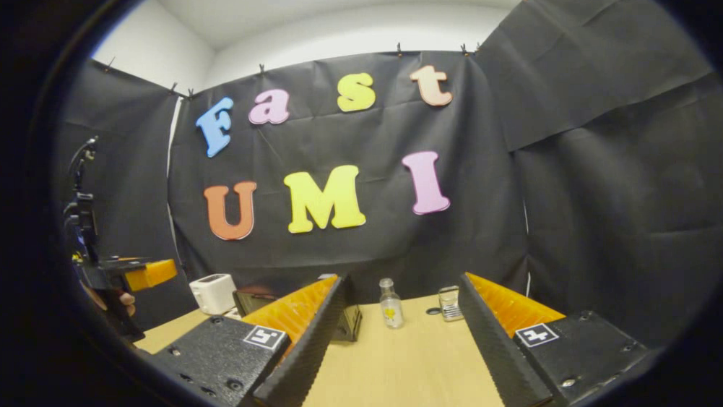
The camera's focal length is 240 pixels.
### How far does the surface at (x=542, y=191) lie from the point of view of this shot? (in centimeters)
83.5

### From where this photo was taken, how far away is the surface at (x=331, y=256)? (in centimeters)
102.8

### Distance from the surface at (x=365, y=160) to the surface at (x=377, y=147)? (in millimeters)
90

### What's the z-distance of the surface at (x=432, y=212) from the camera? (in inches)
40.9

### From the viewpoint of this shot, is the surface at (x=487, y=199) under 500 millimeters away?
No

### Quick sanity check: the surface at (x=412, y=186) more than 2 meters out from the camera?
No

